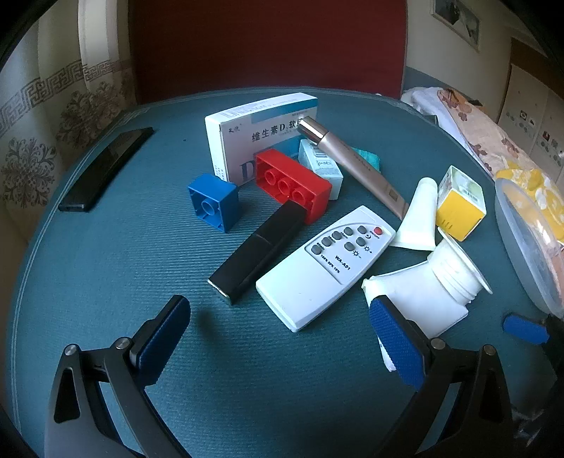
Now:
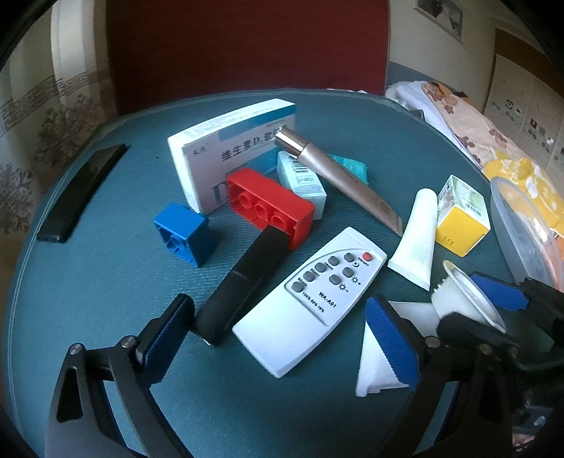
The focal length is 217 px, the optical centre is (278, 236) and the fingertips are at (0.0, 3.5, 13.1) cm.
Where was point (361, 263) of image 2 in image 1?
[372, 236]
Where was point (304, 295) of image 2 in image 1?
[322, 257]
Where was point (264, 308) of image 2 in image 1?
[286, 266]
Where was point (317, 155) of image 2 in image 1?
[335, 143]
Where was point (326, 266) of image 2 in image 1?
[341, 235]
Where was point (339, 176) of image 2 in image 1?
[354, 163]
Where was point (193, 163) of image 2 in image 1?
[227, 140]
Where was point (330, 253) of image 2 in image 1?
[346, 224]
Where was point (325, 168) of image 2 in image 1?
[341, 155]
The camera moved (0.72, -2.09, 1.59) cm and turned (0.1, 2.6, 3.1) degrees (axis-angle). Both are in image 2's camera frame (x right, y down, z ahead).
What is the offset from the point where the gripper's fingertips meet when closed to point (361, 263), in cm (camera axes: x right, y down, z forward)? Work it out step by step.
Match in image 1: (372, 236)
Lens distortion: too large to triangulate
Depth by eye ≈ 13.1 cm
Right of the camera ≈ 5.3 cm
Down from the camera ≈ 1.7 cm
From the fingertips = (right, down, depth) − fingertips = (5.3, 1.7, 13.1) − (0.0, 3.5, 13.1) = (5.3, -1.8, 0.0) cm
Between the fingers? no
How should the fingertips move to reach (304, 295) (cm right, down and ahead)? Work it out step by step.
Match in image 1: (322, 257)
Lens distortion: small
With the camera's turn undone = (322, 257) rotated by (-0.1, -2.6, -3.1) degrees = (313, 255)
Disparity in y = 255 − 295 = -40 px
Pixels from centre = 255 − 236 = 19 px
Depth = (focal length × move down − pixels from centre × move ahead) / disparity = (217 × (-2.09) − 19 × 1.59) / (-40) = (-453.53 − 30.21) / (-40) = -483.74 / (-40) = 12.1 cm
Right of the camera = (x − centre x) × depth / focal length = (304 − 278) × 12.1 / 217 = 1.4 cm
Down from the camera = (y − centre y) × depth / focal length = (295 − 236) × 12.1 / 217 = 3.3 cm
From the fingertips = (right, down, depth) − fingertips = (1.4, 3.3, 12.1) − (0.0, 3.5, 13.1) = (1.4, -0.2, -1.0) cm
Between the fingers? yes
